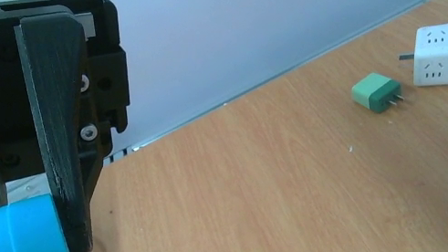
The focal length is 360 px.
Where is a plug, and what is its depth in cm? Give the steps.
Location: (442, 49)
Edges: (435, 25), (438, 84)
Size in pixels = √((438 − 435)² + (84 − 25)²) = 59 px
Actual size ≈ 7.1 cm
Distance from the camera = focal length × actual size / size in pixels = 360 × 7.1 / 59 = 43.3 cm
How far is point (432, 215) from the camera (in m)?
0.36
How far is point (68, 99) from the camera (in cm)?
10.4
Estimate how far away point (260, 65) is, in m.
0.66
